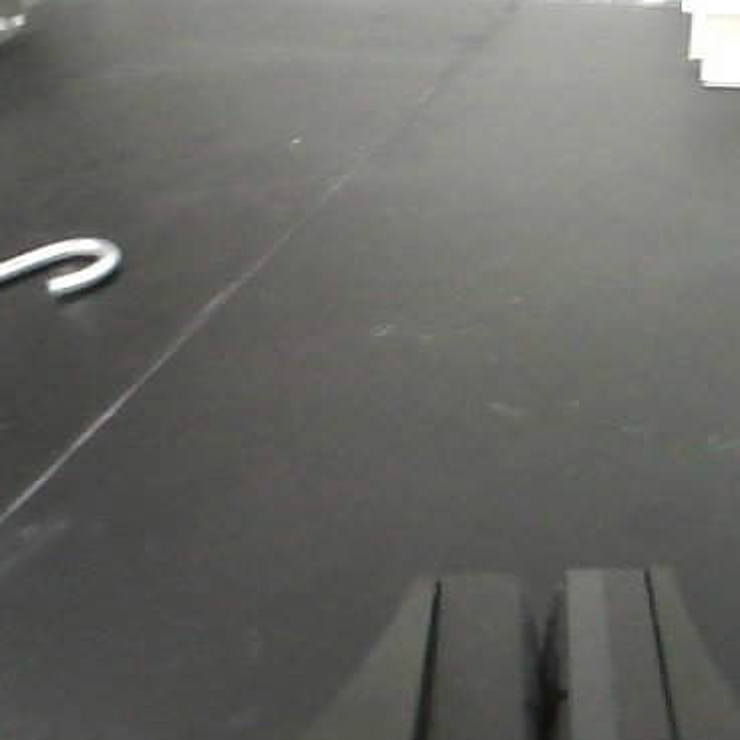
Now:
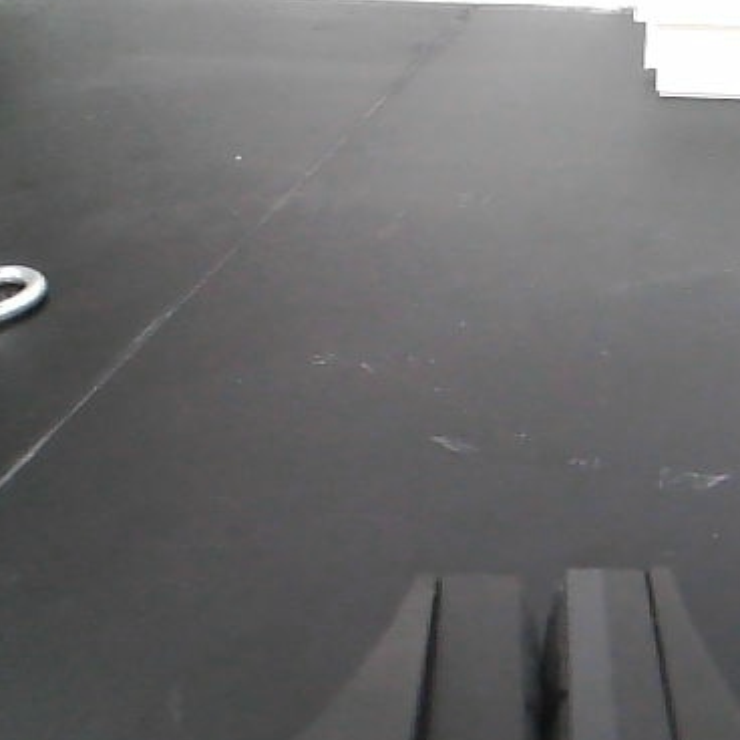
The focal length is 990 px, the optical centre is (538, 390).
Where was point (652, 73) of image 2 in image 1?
[698, 63]
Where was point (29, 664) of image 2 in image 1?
[116, 601]
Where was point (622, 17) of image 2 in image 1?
[669, 9]
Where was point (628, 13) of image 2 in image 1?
[675, 5]
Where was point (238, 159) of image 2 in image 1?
[295, 143]
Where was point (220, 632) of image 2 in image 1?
[293, 576]
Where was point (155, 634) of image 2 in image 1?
[233, 577]
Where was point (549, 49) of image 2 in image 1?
[596, 39]
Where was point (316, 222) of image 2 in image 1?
[372, 202]
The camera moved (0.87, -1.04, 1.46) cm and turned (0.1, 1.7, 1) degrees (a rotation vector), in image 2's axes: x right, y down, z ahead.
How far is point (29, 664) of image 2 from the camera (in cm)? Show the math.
Match in image 1: (116, 601)
Lens distortion: small
Without the rotation = (116, 601) rotated by (-0.1, -1.7, -1) degrees = (85, 613)
Parallax in x = 85 − 29 = 56 px
Pixels from centre = 85 − 538 = -453 px
Depth = (focal length × move right − pixels from centre × move ahead) ÷ parallax = (990 × 0.87 − (-453) × 1.46) ÷ 56 = (861.3 − (-661.38)) ÷ 56 = 1522.68 ÷ 56 = 27.2 cm
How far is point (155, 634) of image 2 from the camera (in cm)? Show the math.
Match in image 1: (233, 577)
Lens distortion: small
Without the rotation = (233, 577) rotated by (-0.1, -1.7, -1) degrees = (204, 586)
Parallax in x = 204 − 155 = 49 px
Pixels from centre = 204 − 538 = -334 px
Depth = (focal length × move right − pixels from centre × move ahead) ÷ parallax = (990 × 0.87 − (-334) × 1.46) ÷ 49 = (861.3 − (-487.64)) ÷ 49 = 1348.94 ÷ 49 = 27.5 cm
